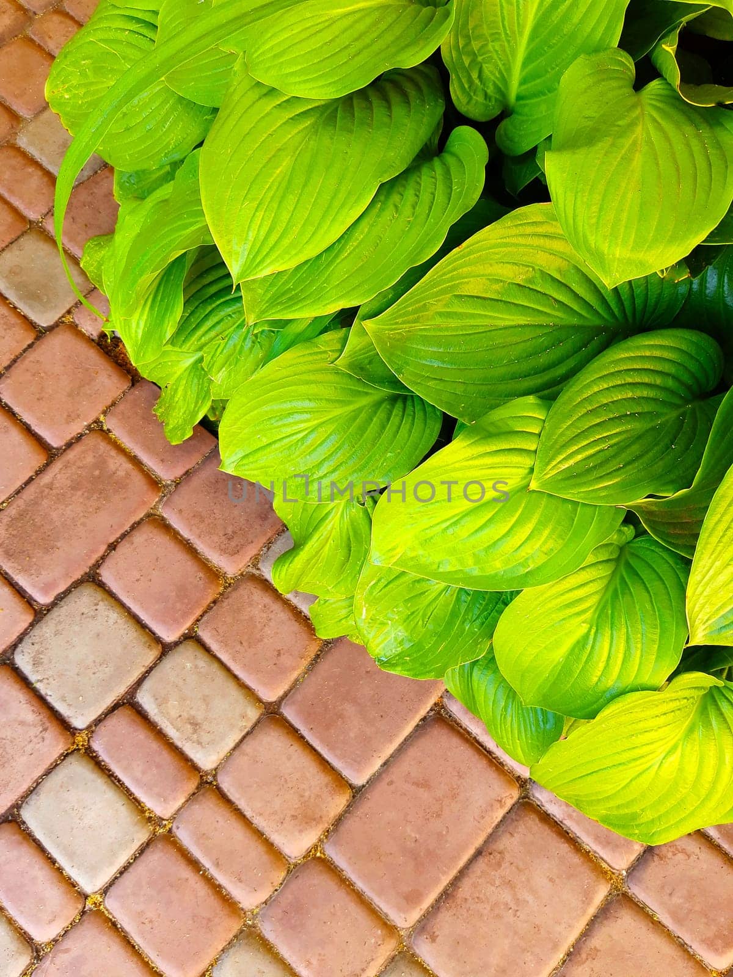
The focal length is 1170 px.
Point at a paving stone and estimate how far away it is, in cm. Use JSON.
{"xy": [419, 820], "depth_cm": 106.7}
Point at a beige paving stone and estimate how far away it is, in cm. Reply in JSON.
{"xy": [86, 654], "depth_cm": 111.0}
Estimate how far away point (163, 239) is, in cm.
88.6
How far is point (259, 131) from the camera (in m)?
0.810
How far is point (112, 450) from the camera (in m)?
1.173
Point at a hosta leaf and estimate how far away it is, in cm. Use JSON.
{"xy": [510, 317], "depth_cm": 81.1}
